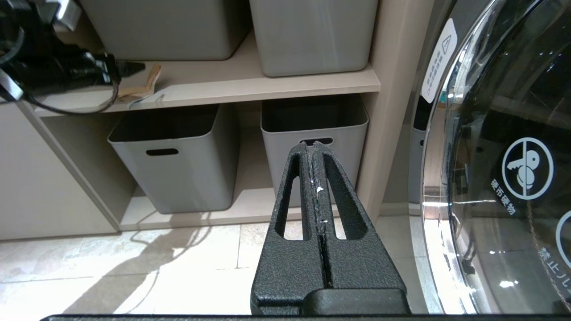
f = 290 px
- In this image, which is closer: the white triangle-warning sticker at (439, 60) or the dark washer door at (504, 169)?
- The dark washer door.
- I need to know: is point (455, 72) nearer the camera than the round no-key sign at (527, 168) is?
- No.
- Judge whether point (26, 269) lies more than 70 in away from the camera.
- No.
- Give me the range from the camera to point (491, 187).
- 28 cm.
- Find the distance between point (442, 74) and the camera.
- 33 cm.
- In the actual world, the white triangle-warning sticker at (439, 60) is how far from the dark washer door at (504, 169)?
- 15 cm.
